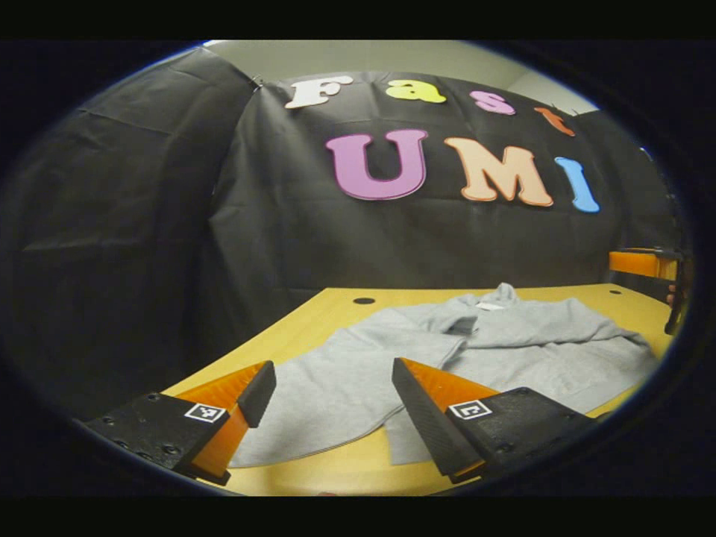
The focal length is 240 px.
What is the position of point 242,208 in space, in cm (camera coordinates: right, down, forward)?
(-37.8, -23.2, 70.3)

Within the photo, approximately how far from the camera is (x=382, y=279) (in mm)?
750

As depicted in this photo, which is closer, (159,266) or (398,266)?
(159,266)

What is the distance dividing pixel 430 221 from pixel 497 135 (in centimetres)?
47.3

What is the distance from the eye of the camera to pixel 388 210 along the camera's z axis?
2.299ft

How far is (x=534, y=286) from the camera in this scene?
0.665 metres

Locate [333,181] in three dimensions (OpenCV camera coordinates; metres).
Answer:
(-0.071, -0.308, 0.696)

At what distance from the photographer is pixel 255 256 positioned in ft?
2.409

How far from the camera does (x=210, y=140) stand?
0.545 metres

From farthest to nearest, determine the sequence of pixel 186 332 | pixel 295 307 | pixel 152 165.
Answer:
pixel 295 307 > pixel 186 332 > pixel 152 165

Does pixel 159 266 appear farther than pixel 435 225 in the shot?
No

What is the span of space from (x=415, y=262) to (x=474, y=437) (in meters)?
0.688

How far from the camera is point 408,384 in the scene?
0.368ft

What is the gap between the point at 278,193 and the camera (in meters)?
0.723

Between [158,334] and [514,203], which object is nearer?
[158,334]

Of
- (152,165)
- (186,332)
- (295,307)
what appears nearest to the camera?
(152,165)

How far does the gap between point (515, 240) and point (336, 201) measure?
606 millimetres

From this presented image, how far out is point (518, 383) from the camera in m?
0.200

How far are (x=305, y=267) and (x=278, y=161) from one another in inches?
16.70

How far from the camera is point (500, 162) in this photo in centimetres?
62.3

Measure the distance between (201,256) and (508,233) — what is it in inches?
38.87

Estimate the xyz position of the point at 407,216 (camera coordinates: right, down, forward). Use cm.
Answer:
(15.1, -17.8, 69.5)

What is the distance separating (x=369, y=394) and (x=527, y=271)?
2.433 ft
